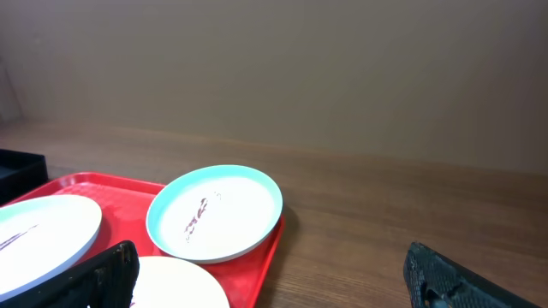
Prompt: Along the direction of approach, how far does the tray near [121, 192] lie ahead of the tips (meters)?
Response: 0.319 meters.

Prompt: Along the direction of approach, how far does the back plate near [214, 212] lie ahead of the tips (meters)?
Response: 0.255 meters.

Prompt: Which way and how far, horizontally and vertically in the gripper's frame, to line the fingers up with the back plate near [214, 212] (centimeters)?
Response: Move 8.4 centimeters left and 17.2 centimeters down.

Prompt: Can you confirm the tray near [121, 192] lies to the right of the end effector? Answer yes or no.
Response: No

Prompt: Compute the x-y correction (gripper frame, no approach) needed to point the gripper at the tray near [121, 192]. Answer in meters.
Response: Go 0.254 meters left and 0.182 meters down.

